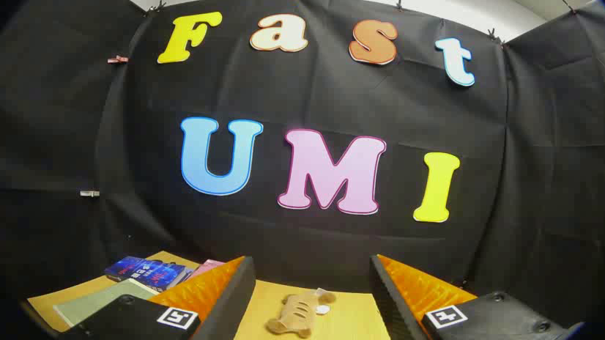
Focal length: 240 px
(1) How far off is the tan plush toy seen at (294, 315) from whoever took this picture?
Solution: 51.8 cm
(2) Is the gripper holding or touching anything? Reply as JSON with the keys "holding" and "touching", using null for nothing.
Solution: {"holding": null, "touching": null}
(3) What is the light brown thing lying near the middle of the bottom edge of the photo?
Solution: It looks like a small tan toy, possibly a stuffed animal, lying on the table.
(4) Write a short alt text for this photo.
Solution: Colorful letters spelling "Fast UMI" hang on a black backdrop above a table, seen from between two gripper fingers.
